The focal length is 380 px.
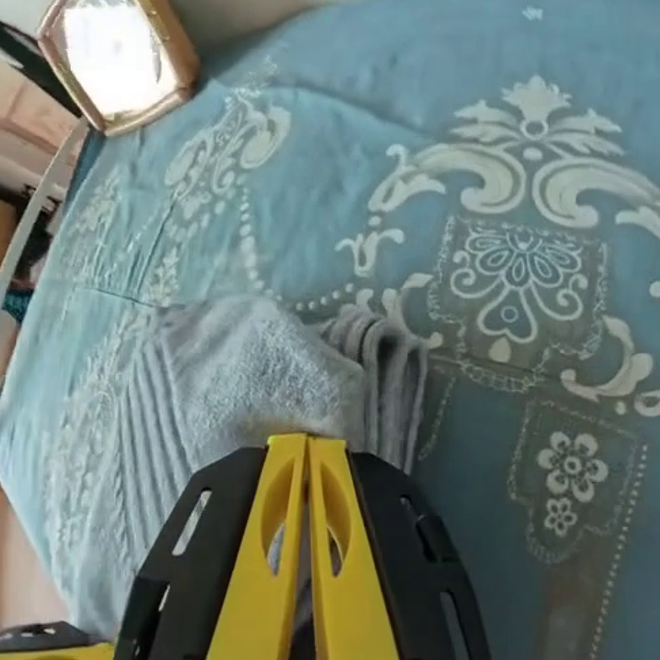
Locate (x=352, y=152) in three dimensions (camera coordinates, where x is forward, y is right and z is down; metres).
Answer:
(0.345, 0.022, -0.165)

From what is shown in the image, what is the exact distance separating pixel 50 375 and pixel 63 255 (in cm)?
31.2

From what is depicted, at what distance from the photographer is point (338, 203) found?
1.077 feet

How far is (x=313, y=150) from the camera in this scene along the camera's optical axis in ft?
1.236

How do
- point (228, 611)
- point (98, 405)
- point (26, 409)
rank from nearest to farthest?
point (228, 611) → point (98, 405) → point (26, 409)

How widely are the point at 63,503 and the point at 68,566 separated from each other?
8.6 centimetres

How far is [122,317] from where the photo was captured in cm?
43.7

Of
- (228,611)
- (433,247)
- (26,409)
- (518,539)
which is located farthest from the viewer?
(26,409)

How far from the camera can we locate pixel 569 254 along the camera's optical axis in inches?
8.57

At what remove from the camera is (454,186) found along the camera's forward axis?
27.8 cm

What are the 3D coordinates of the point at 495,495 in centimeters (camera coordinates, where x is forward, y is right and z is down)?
(17.9, 9.0, 8.2)

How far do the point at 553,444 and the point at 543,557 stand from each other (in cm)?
5.9

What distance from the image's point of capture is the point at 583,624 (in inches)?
4.95

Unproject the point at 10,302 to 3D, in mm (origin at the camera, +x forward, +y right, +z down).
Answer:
(1822, -1864, -310)

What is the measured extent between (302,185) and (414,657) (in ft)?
1.220

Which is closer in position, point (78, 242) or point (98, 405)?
point (98, 405)

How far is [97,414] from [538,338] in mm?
437

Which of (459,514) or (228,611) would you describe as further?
(459,514)

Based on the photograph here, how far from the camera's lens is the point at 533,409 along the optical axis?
0.190 meters

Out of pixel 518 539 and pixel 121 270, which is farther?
pixel 121 270

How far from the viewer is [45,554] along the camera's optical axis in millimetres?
368

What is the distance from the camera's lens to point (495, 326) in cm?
22.2

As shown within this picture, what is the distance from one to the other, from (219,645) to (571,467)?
18.9 centimetres
